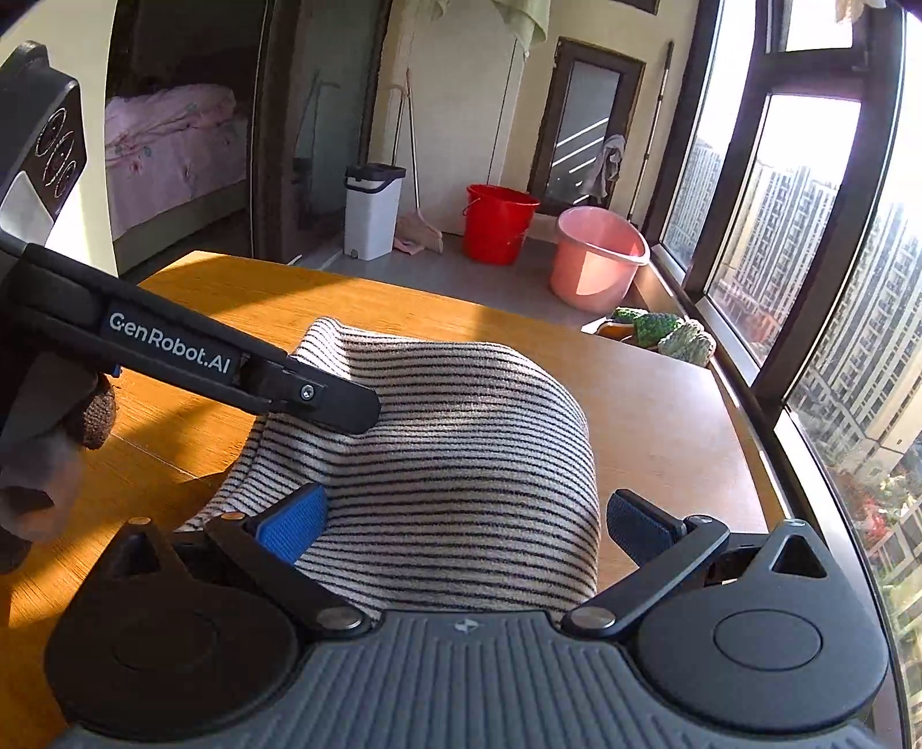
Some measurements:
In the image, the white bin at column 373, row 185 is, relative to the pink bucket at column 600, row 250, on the left.
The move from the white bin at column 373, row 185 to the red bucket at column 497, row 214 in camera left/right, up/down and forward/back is 50.4 cm right, 3.7 cm down and 23.9 cm forward.
